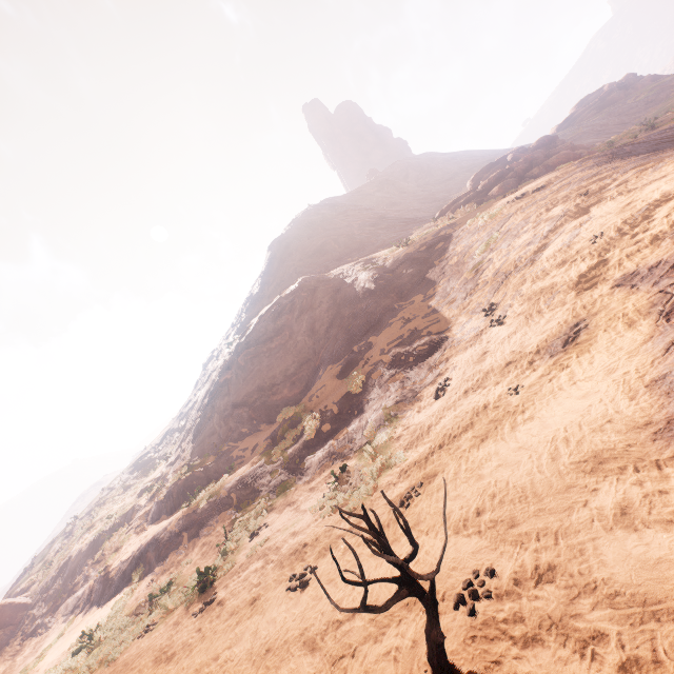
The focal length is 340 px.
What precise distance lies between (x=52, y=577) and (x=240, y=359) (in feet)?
71.1

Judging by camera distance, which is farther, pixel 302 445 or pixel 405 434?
pixel 302 445

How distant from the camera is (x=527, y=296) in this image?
10086mm

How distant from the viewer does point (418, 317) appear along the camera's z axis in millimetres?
15117

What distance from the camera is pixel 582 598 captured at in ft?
10.6

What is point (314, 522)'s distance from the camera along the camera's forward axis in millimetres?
9383

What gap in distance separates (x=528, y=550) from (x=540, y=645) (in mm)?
1066

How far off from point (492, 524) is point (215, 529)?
13086 mm

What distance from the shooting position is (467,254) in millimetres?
15523

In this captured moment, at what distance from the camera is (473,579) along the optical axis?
13.9 feet

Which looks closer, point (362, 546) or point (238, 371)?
point (362, 546)

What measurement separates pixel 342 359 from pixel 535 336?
36.4 ft

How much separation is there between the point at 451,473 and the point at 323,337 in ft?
51.6

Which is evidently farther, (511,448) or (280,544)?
(280,544)

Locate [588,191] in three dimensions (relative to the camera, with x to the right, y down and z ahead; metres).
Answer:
(8.75, -5.08, 11.74)

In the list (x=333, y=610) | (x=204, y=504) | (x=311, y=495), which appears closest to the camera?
(x=333, y=610)

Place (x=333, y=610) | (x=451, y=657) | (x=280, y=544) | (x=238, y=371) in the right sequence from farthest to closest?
(x=238, y=371)
(x=280, y=544)
(x=333, y=610)
(x=451, y=657)

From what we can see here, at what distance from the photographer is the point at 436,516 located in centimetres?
586

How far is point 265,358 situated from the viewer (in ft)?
79.0

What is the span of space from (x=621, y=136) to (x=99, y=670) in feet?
135

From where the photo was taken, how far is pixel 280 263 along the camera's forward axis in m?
39.7

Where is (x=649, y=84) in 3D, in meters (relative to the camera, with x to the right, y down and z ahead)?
(43.78, -35.36, 47.25)

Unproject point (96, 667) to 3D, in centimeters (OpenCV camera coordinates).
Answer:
(-729, 1000, 1020)
